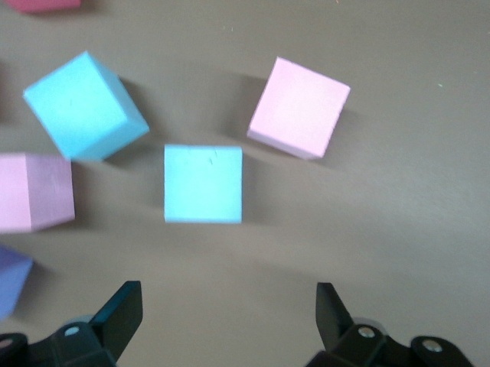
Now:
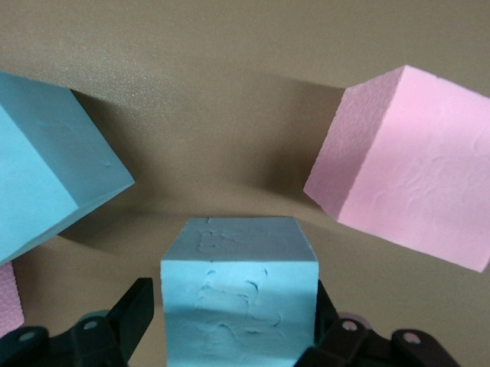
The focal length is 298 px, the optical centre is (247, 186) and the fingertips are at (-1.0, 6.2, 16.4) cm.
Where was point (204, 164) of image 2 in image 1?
[190, 120]
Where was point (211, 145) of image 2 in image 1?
[195, 110]
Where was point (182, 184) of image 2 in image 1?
[178, 132]
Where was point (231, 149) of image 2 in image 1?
[206, 112]
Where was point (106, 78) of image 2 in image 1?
[137, 72]
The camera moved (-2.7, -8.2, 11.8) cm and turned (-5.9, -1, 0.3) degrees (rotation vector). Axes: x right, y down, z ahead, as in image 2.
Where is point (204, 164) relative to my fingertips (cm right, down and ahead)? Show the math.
In image 1: (190, 120)
Lens distortion: small
Corrected for the turn = (190, 120) rotated by (5.9, 1, -0.3) degrees = (193, 88)
Shift in y = 88 − 164 = -76 px
Pixels from centre = 88 − 186 = -98 px
Depth = (focal length × move down − pixels from centre × move ahead) / shift = (298 × (-8.2) − (-98) × 11.8) / (-76) = (-2443.6 − (-1156.4)) / (-76) = -1287.2 / (-76) = 16.9 cm
Right of the camera = (x − centre x) × depth / focal length = (204 − 247) × 16.9 / 298 = -2.4 cm
Down from the camera = (y − centre y) × depth / focal length = (164 − 186) × 16.9 / 298 = -1.2 cm
From the fingertips = (right, down, depth) − fingertips = (-2.4, -1.2, 16.9) − (-1.0, 6.2, 16.4) = (-1.4, -7.4, 0.5) cm
Between the fingers? no
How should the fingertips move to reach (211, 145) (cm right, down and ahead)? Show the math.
In image 1: (195, 110)
Lens distortion: small
Corrected for the turn = (195, 110) rotated by (5.9, 1, -0.3) degrees = (198, 77)
Shift in y = 77 − 145 = -68 px
Pixels from centre = 77 − 186 = -109 px
Depth = (focal length × move down − pixels from centre × move ahead) / shift = (298 × (-8.2) − (-109) × 11.8) / (-68) = (-2443.6 − (-1286.2)) / (-68) = -1157.4 / (-68) = 17.0 cm
Right of the camera = (x − centre x) × depth / focal length = (211 − 247) × 17.0 / 298 = -2.1 cm
Down from the camera = (y − centre y) × depth / focal length = (145 − 186) × 17.0 / 298 = -2.3 cm
From the fingertips = (right, down, depth) − fingertips = (-2.1, -2.3, 17.0) − (-1.0, 6.2, 16.4) = (-1.1, -8.5, 0.6) cm
Between the fingers? no
